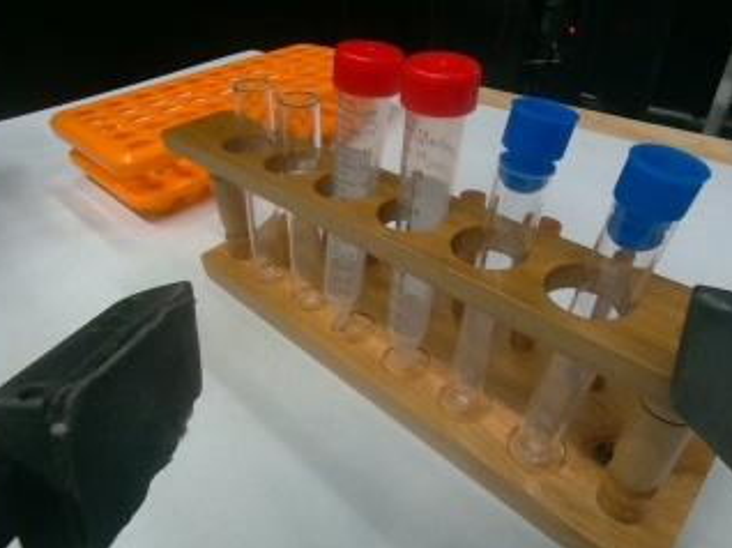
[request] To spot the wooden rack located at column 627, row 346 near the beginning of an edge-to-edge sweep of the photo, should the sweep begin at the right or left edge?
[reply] Right.
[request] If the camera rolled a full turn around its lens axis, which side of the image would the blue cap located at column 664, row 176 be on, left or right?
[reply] Right.
